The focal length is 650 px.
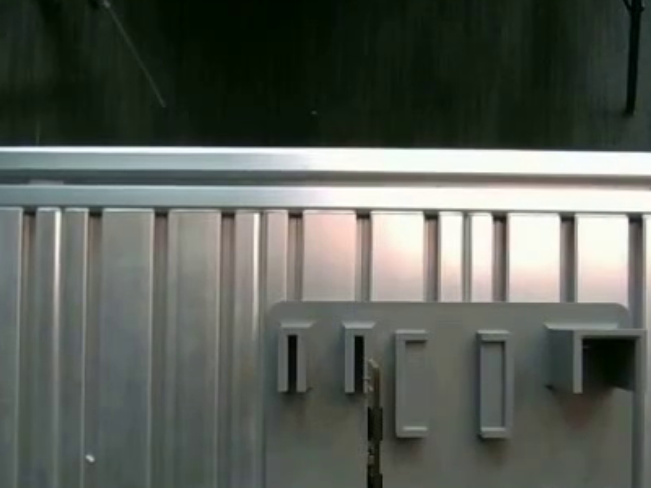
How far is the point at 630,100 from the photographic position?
120.7cm

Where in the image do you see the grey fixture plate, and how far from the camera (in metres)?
(464, 480), 0.353 metres

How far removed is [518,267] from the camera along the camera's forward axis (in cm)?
37.4

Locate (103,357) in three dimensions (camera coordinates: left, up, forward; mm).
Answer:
(130, -66, 373)

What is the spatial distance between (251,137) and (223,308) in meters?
0.880

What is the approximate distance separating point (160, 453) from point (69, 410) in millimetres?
59

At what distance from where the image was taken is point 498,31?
4.063 feet

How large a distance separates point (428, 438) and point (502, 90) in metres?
0.987

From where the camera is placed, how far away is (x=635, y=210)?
1.233ft

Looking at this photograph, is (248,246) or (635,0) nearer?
(248,246)

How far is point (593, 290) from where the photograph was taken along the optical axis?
37.1cm

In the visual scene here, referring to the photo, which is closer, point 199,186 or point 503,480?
point 503,480

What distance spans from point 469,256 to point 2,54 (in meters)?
1.185

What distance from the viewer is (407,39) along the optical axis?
1.239m

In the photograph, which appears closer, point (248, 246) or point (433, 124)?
point (248, 246)

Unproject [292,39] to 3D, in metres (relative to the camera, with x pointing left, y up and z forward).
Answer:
(0.062, 0.377, 1.244)

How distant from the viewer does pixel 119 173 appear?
1.269 ft

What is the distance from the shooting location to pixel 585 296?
371 mm
